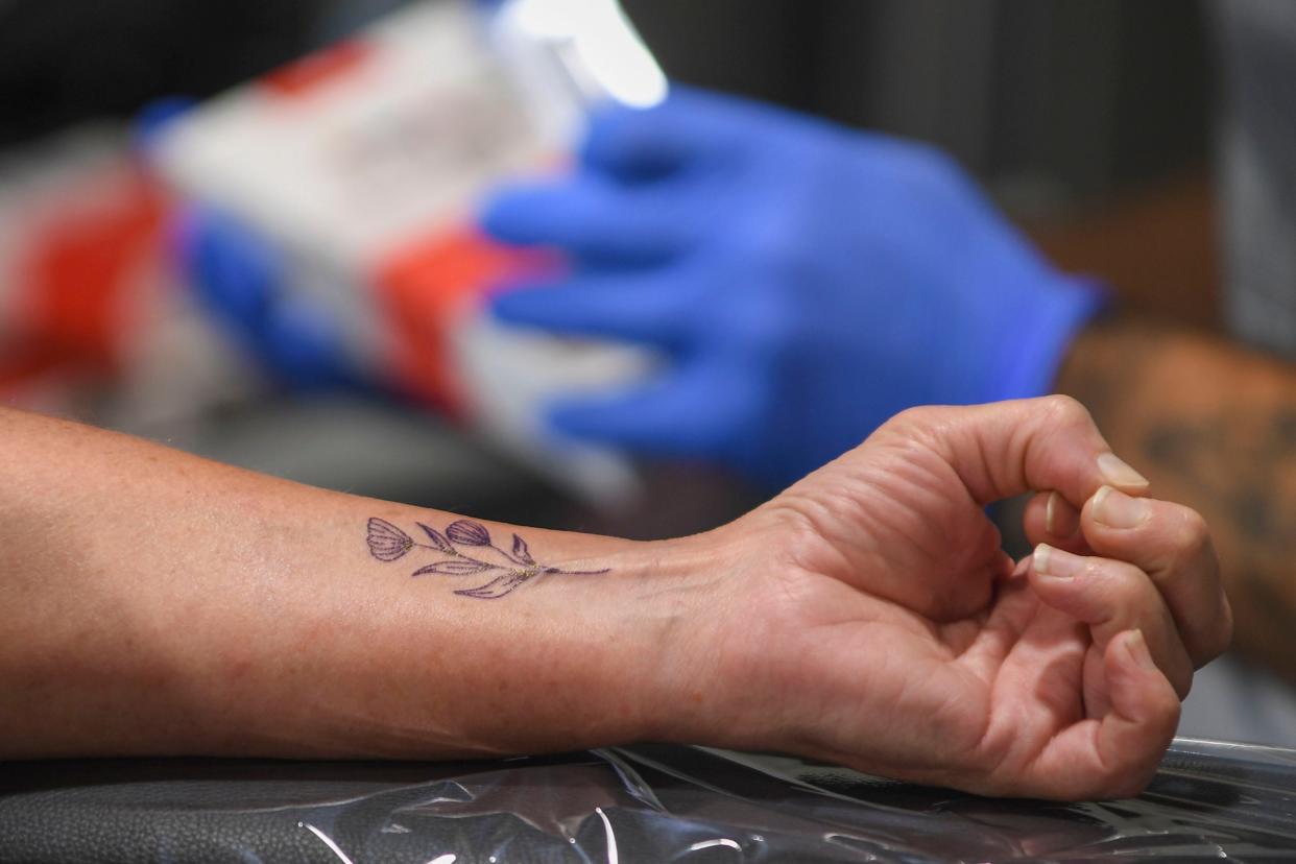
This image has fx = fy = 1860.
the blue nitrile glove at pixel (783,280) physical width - 125 millimetres
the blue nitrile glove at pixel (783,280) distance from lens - 632 millimetres
